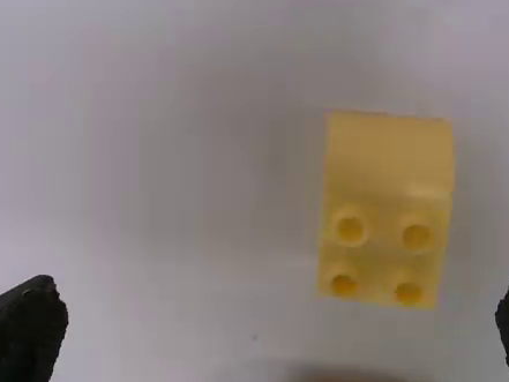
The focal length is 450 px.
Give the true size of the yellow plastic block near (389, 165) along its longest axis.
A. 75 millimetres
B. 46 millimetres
B
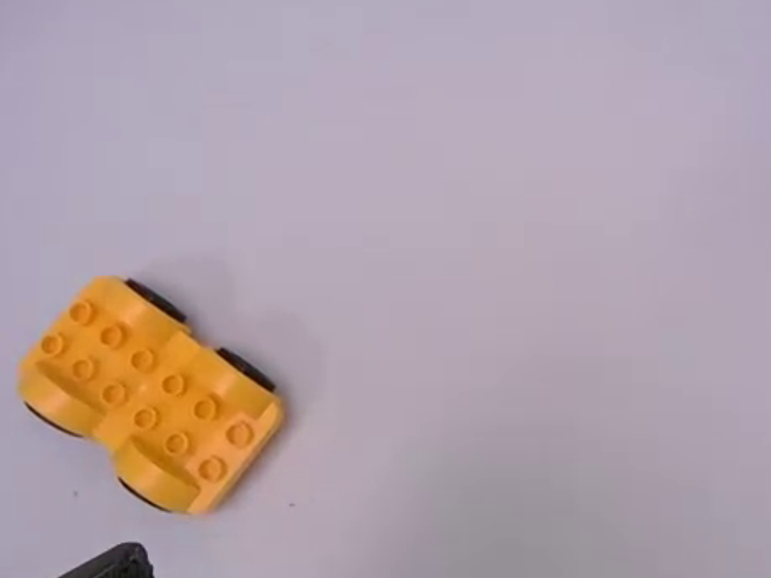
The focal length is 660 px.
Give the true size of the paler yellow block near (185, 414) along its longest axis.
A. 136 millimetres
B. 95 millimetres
B
